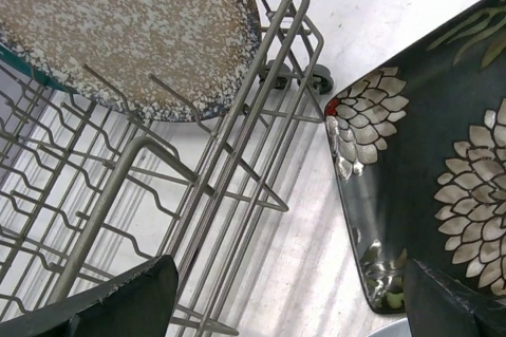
how far the rack at [89, 190] from gripper fingers
[cm]
Answer:
The fingertips are 41.1 cm from the rack at [89, 190].
Camera distance of the speckled plate at [175, 21]? [cm]
Answer:
That's 33.5 cm.
How far in front of the tool tip does the black floral square plate at [483, 164] sit along the approach axis, ignoring sideways offset? [cm]
Answer:
The black floral square plate at [483, 164] is 12.9 cm ahead.
Give the lateral move that would center the gripper on the black floral square plate at [483, 164]. [cm]
Answer:
Estimate: 12.8 cm to the right.
